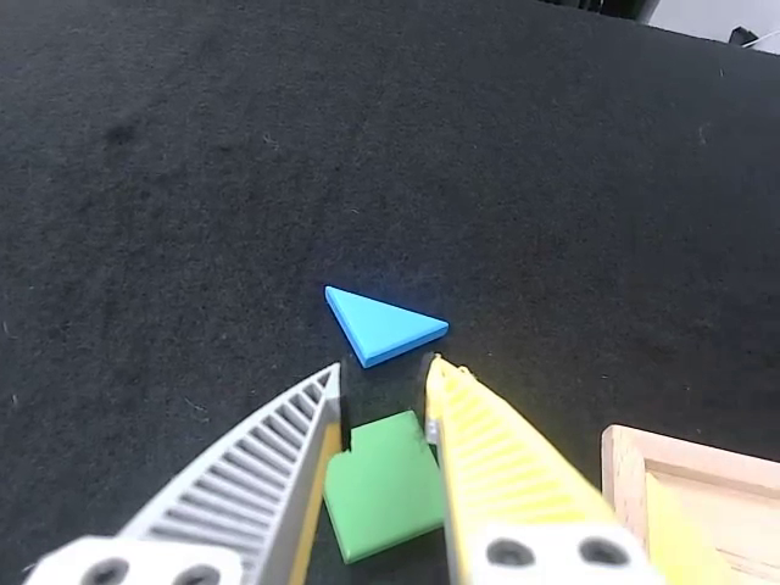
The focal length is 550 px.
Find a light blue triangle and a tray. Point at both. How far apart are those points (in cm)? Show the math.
Light blue triangle: pixel (385, 326), depth ≈ 17.2 cm
Tray: pixel (628, 457), depth ≈ 15.3 cm
Offset across the image ≈ 7.5 cm
Depth offset = 17.2 - 15.3 = 1.9 cm
Distance = √(offset across the image² + depth offset²) = √(7.5² + 1.9²) = 7.7 cm
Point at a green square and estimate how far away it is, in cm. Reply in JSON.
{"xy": [385, 489], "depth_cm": 14.3}
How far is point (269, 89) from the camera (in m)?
0.245
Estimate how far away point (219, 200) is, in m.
0.205
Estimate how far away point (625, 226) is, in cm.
21.7
